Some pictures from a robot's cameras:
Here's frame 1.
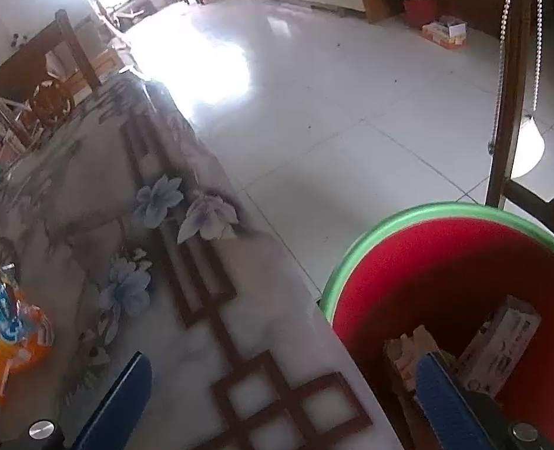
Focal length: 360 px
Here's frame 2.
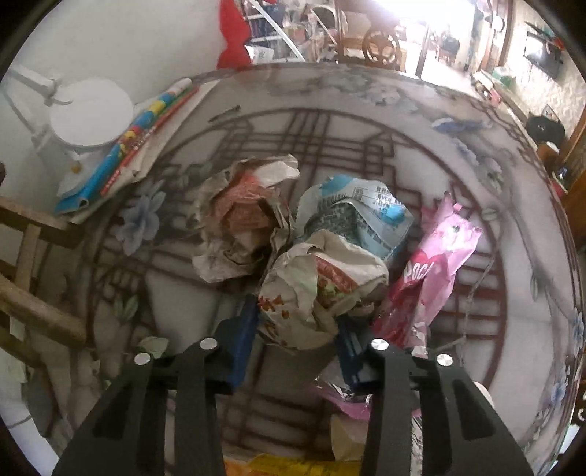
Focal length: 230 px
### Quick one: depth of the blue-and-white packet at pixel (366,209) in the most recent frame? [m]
0.137

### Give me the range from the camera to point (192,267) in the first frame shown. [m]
0.257

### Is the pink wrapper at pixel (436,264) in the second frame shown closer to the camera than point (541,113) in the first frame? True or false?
true

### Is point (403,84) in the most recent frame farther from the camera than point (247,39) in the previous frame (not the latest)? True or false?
false

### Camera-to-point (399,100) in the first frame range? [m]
1.541

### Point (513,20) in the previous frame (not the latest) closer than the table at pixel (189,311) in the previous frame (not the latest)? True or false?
false

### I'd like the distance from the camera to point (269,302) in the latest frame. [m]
0.106

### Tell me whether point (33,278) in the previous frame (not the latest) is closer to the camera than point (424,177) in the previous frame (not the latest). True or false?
true

